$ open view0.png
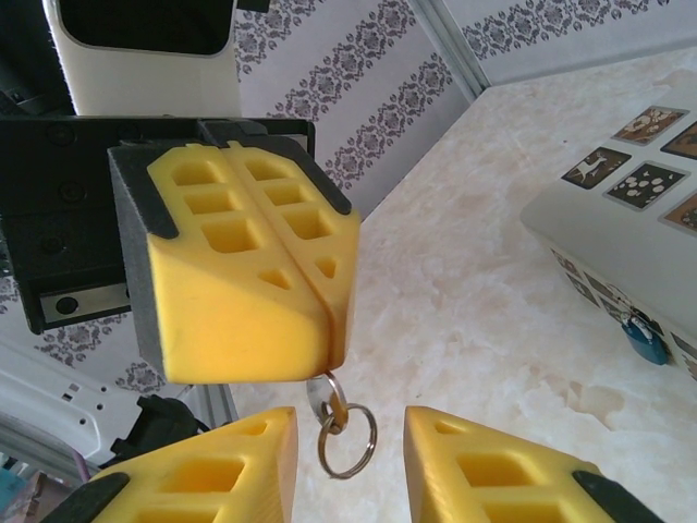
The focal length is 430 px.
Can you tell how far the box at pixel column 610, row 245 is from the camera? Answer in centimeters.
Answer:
Roughly 27.6 cm.
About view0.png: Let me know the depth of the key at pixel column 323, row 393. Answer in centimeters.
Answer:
Roughly 8.9 cm.
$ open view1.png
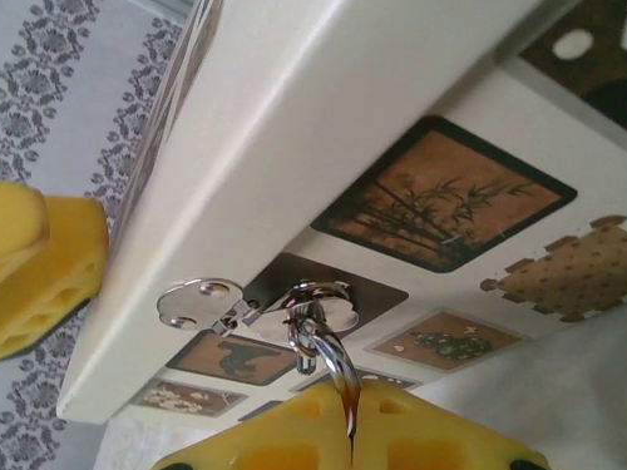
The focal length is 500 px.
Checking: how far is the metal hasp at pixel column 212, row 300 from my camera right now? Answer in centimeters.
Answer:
Roughly 9.0 cm.
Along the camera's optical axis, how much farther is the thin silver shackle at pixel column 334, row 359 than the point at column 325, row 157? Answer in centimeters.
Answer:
Roughly 2.8 cm.
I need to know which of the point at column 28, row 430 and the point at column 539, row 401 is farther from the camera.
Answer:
The point at column 28, row 430.
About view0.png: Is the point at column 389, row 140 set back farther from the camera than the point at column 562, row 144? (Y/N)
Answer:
Y.
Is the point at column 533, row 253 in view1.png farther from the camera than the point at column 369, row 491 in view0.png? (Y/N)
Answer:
N.
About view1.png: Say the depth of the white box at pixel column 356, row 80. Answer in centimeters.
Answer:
Roughly 5.1 cm.
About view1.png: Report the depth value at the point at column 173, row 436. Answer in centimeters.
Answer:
Roughly 33.5 cm.
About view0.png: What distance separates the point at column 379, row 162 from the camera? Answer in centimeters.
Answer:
Roughly 83.5 cm.
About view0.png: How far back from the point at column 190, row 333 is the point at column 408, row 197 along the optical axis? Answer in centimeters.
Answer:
Roughly 62.9 cm.
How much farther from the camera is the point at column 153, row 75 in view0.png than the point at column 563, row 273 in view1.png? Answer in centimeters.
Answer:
3.7 cm.
